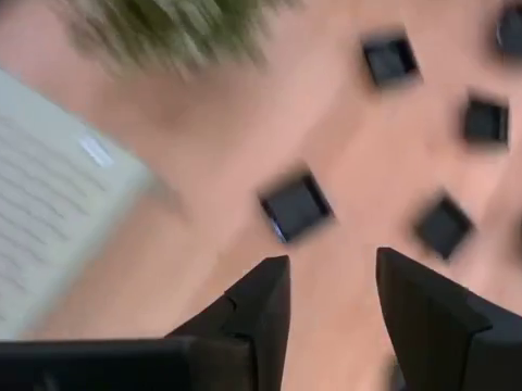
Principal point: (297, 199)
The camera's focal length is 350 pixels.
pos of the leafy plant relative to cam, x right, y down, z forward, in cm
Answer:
(-7.9, -10.7, 22.7)
